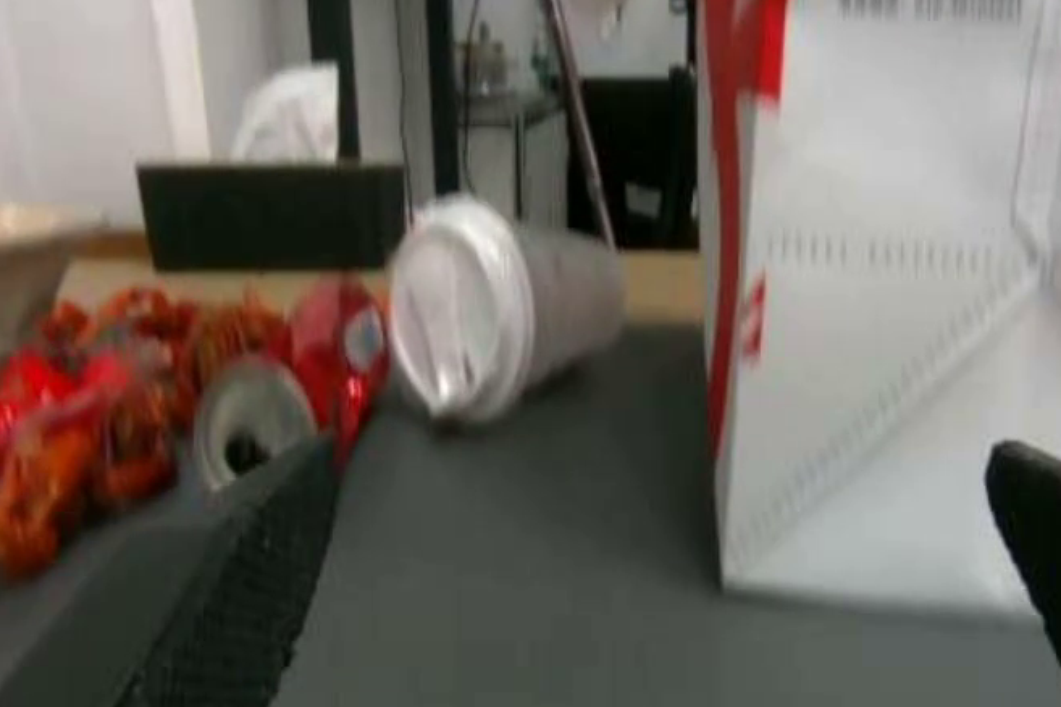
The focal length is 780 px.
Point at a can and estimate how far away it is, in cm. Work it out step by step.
Pixel: (254, 410)
Edge pixels: (194, 444), (298, 384)
Apparent span = sqrt((298 - 194)**2 + (444 - 384)**2) = 120 px
Actual span ~ 5.1 cm
Depth = focal length * actual span / apparent span = 780 * 5.1 / 120 = 33.1 cm
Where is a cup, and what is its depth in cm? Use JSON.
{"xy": [503, 302], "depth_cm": 39.5}
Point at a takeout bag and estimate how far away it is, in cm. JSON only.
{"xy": [1035, 87], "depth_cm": 23.2}
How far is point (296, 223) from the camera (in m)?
0.747
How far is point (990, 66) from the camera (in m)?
0.232
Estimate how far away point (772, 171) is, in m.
0.247
